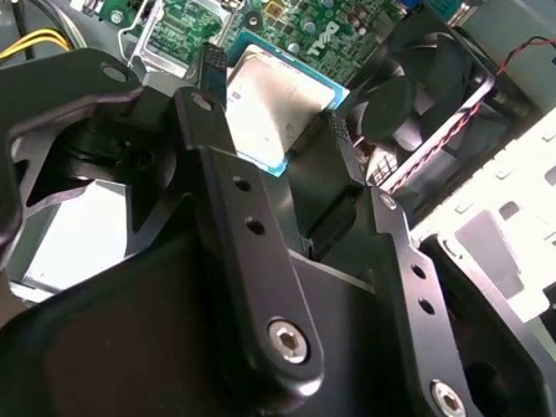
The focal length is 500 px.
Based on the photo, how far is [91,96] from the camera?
95 mm

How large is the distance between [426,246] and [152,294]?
0.276 feet

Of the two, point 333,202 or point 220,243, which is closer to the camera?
point 220,243

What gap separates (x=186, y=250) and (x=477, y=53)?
19.3cm

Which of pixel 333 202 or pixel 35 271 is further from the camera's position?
pixel 35 271

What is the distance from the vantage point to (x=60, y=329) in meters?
0.059

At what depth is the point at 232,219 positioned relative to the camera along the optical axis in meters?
0.083

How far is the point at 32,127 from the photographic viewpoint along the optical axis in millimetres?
81

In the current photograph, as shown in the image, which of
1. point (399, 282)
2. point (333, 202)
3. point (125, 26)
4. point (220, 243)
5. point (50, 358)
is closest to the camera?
point (50, 358)

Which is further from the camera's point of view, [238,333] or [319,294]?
[319,294]

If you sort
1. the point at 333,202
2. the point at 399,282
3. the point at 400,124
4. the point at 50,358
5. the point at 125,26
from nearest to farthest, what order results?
the point at 50,358, the point at 399,282, the point at 333,202, the point at 400,124, the point at 125,26

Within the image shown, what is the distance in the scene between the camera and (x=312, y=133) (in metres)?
0.159

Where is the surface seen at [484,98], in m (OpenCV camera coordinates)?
(0.084, -0.045, 0.206)

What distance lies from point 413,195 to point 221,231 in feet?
0.546

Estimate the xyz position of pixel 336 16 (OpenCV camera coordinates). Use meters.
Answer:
(0.038, -0.124, 0.317)

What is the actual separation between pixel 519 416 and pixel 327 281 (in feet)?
0.156

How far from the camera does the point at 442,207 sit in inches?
8.65

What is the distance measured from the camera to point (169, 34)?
313mm

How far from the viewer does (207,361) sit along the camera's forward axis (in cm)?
6.8

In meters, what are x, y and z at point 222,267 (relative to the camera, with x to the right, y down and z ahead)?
(-0.009, 0.009, 0.075)

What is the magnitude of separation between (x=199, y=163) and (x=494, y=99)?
0.514 feet

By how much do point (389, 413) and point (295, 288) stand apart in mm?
24

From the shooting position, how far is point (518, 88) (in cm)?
21.4
